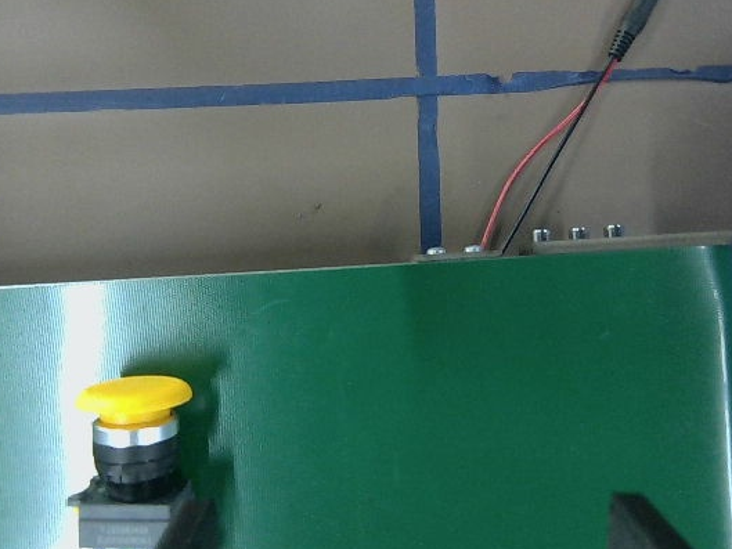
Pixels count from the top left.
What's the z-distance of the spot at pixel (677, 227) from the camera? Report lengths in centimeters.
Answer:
30.7cm
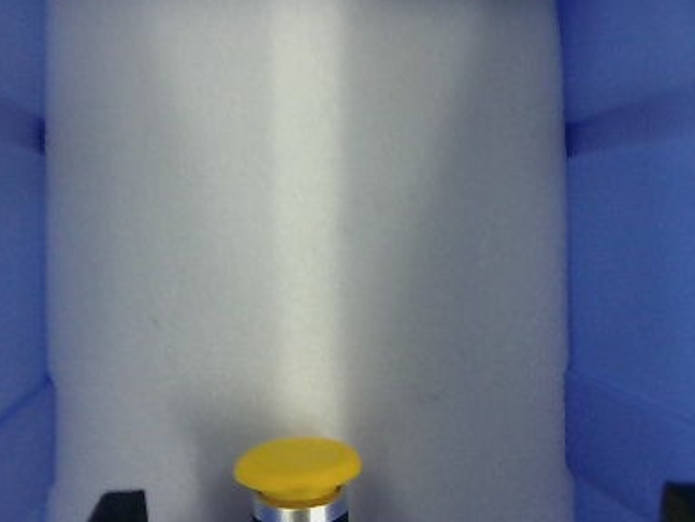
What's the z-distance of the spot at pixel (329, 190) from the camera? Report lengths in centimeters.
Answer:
28.9cm
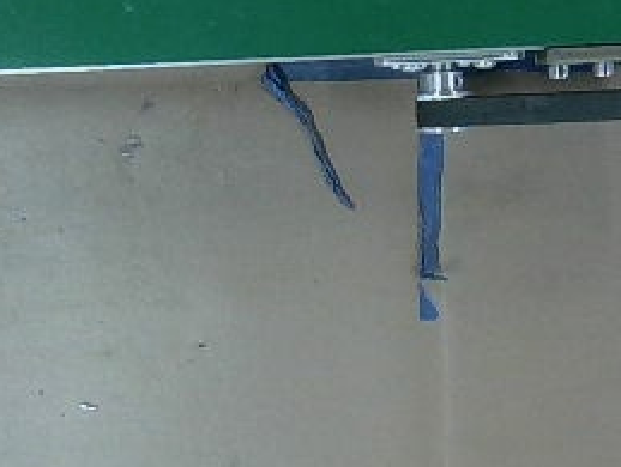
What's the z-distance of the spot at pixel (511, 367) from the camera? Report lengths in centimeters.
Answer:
44.2cm
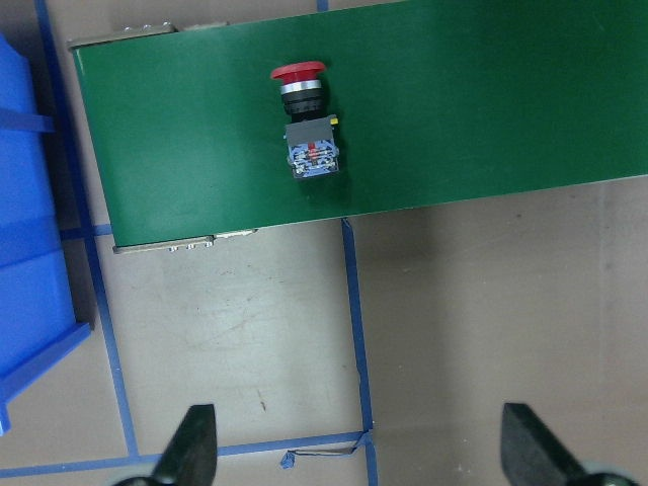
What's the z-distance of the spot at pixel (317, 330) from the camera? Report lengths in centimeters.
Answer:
45.2cm
